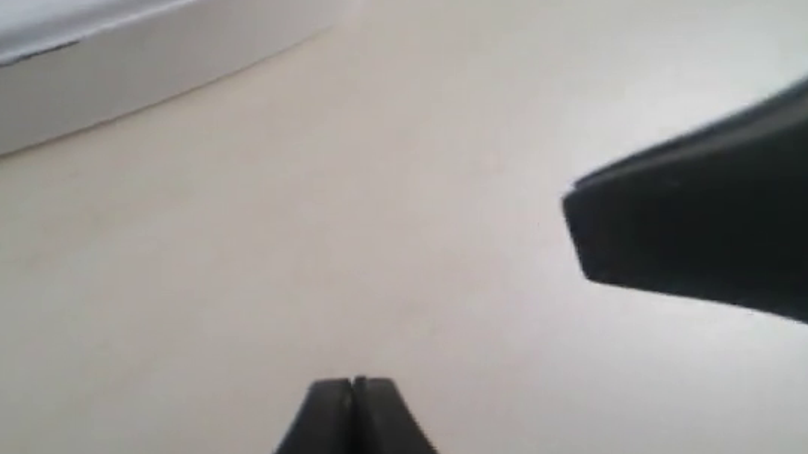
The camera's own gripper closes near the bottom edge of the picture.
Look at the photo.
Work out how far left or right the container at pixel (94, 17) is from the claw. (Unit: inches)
2.6 inches to the left
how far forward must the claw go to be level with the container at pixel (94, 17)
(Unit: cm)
9.8 centimeters
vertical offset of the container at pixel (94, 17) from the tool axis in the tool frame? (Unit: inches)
2.3 inches up
